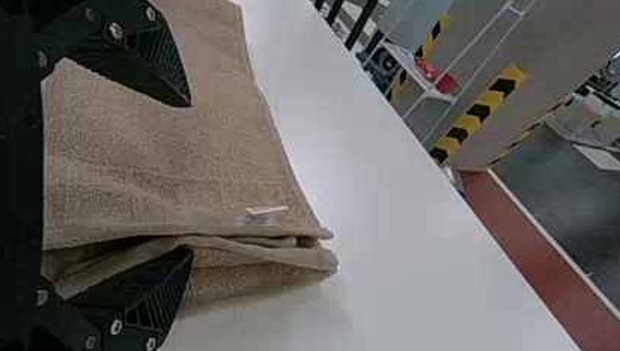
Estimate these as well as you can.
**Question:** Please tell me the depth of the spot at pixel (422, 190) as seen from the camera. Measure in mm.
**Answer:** about 392 millimetres

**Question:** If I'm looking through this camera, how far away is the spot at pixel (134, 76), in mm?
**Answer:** about 148 millimetres

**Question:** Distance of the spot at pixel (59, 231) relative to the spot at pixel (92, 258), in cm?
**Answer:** about 2.1 centimetres

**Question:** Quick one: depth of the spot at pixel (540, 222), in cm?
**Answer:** about 259.4 centimetres

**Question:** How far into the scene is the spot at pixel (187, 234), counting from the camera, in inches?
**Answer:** about 7.7 inches

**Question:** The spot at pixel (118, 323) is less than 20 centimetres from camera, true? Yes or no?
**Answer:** yes

